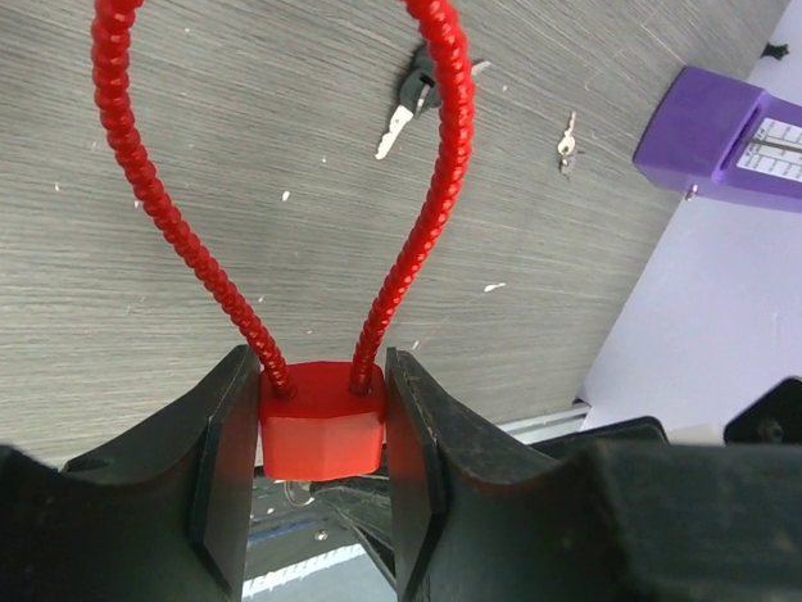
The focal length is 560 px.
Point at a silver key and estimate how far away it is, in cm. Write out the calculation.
Pixel: (402, 114)
Opposite edges: (374, 155), (407, 108)
Span in pixels = sqrt((407 - 374)^2 + (155 - 108)^2) = 57 px
True span: about 3.2 cm
Depth = focal length * true span / span in pixels = 560 * 3.2 / 57 = 31.4 cm
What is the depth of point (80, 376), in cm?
27.6
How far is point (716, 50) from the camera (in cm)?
50.9
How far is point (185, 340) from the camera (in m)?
0.304
